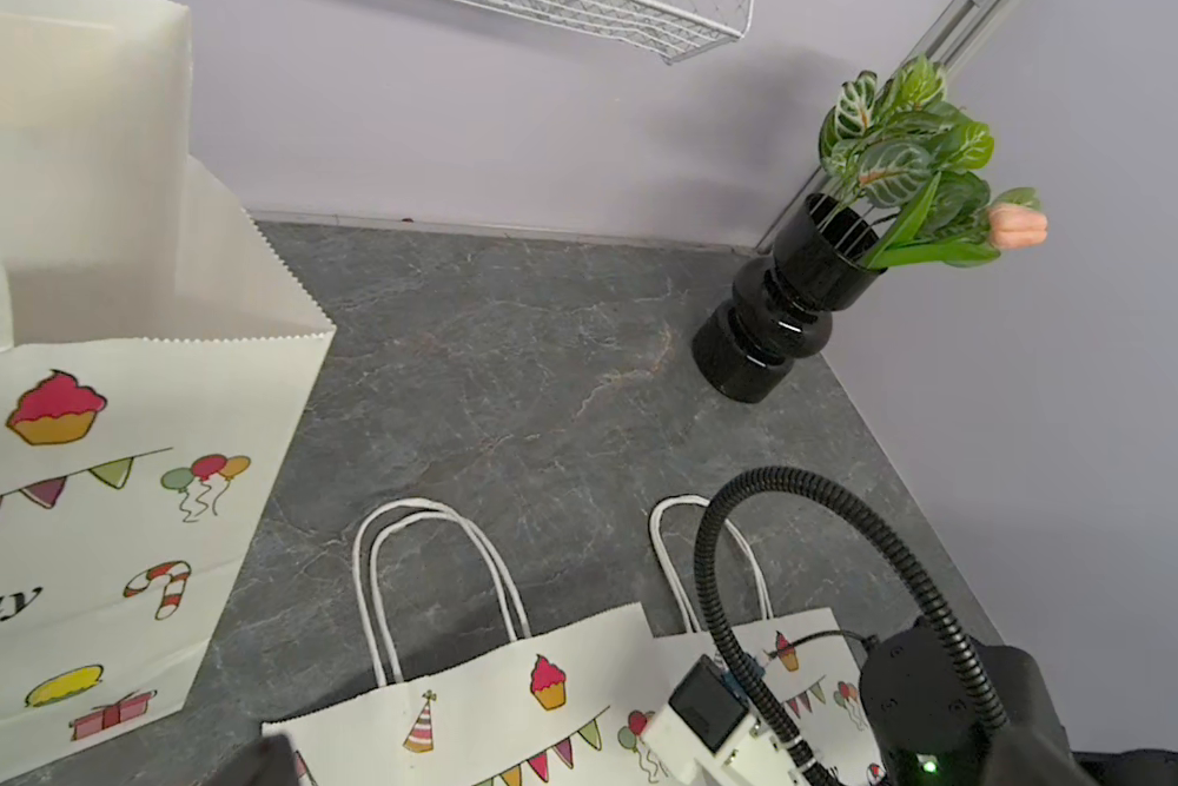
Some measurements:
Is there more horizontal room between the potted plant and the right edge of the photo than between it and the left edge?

no

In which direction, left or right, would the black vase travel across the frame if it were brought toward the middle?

left

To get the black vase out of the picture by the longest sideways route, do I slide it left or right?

left

